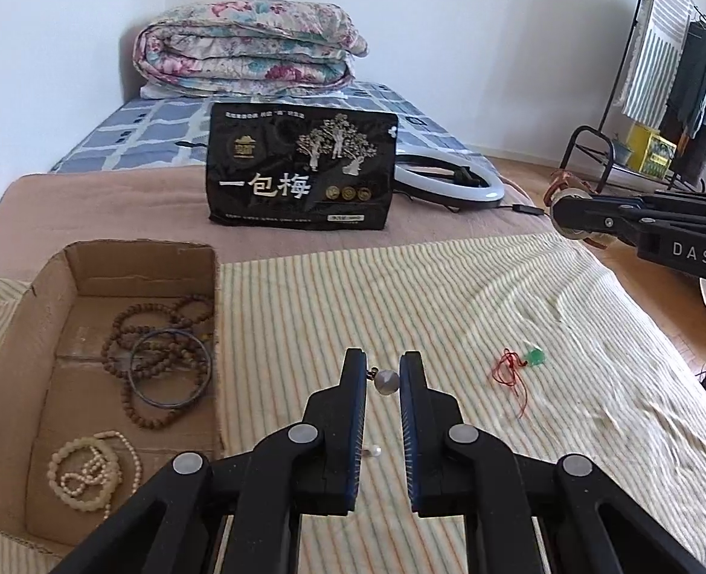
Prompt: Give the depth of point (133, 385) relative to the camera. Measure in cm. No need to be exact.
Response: Around 24 centimetres.

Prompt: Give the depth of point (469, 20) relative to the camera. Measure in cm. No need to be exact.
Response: Around 139 centimetres.

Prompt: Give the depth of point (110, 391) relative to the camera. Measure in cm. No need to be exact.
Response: Around 24 centimetres.

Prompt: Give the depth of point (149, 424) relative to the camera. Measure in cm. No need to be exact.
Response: Around 23 centimetres.

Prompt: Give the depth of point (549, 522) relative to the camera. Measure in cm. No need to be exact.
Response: Around 6 centimetres.

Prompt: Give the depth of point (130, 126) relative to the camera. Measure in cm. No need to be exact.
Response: Around 75 centimetres.

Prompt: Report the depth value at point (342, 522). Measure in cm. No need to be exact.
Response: I'd estimate 21 centimetres.

